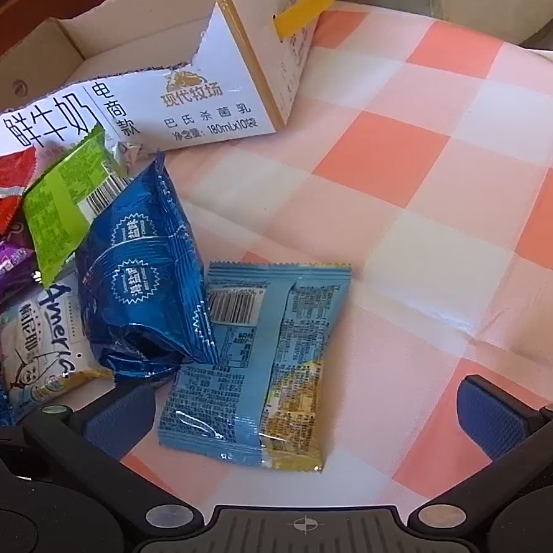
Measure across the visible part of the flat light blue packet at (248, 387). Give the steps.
Real size ≈ 8.7 cm
Edge pixels: (236, 464), (269, 264)
Size in pixels = √((269 − 236)² + (464 − 264)²) = 203 px
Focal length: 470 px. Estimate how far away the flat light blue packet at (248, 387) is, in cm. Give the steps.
Depth = focal length × real size / size in pixels = 470 × 8.7 / 203 = 20.1 cm
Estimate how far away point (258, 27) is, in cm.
21.4
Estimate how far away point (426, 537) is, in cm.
5.4
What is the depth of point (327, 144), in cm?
25.0
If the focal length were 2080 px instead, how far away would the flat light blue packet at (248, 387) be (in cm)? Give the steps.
Depth = focal length × real size / size in pixels = 2080 × 8.7 / 203 = 89.1 cm
